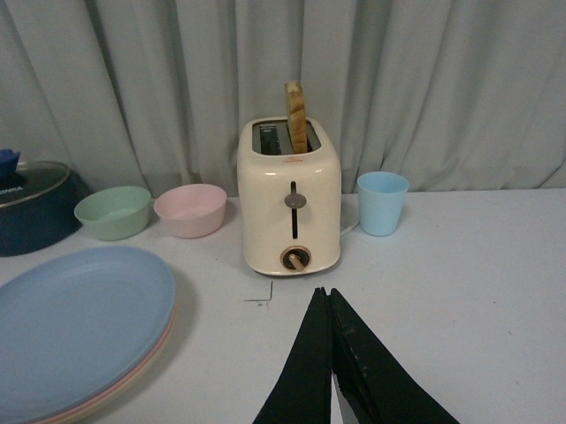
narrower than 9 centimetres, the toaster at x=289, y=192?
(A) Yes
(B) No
B
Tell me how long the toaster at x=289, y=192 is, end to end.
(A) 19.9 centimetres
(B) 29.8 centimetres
A
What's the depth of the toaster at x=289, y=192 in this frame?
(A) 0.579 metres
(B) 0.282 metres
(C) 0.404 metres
C
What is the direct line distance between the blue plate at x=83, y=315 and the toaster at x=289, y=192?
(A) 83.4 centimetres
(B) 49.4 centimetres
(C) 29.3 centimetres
C
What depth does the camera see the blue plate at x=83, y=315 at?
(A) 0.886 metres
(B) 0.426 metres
B
